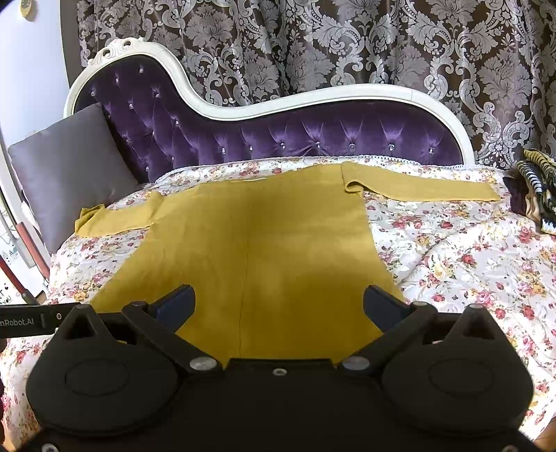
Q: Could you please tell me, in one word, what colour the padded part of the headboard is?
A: Purple
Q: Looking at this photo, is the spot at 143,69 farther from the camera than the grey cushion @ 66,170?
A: Yes
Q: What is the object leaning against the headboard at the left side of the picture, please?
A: A grey cushion
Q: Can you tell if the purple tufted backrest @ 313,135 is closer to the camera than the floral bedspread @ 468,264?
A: No
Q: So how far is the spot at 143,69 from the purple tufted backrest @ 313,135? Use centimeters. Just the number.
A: 62.6
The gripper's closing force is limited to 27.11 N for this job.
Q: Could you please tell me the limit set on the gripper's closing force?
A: 27.11 N
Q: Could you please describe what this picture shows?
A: A mustard-yellow piece of fabric lies spread out on a bed with patterned bedding, in front of a curved, tufted headboard and patterned curtains, with a black gripper in the foreground.
